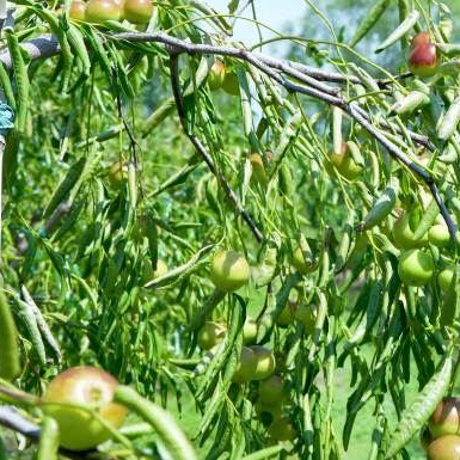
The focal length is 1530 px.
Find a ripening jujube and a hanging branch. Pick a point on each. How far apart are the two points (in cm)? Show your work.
Ripening jujube: pixel (83, 396), depth ≈ 79.4 cm
Hanging branch: pixel (325, 94), depth ≈ 117.4 cm
Difference in the image plane ≈ 22.3 cm
Depth difference = 117.4 − 79.4 = 38.0 cm
Distance = √(difference in the image plane² + depth difference²) = √(22.3² + 38.0²) = 44.1 cm
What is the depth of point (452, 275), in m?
1.09
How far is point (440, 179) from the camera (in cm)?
108.6
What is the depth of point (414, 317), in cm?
116.5
